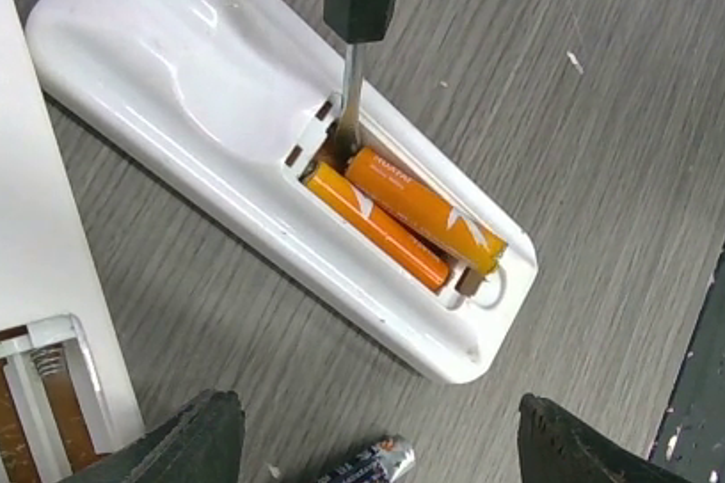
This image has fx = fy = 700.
If you scatter-plot the objects' pixel coordinates on matplotlib's default y-up axes without inverting them, which of the slim orange battery at (370, 173) or the dark battery at (382, 462) is plotted higher?
Answer: the dark battery
Reading the photo row by row from the top, which of the dark battery at (382, 462) or the slim orange battery at (370, 173) would you reach first?
Answer: the slim orange battery
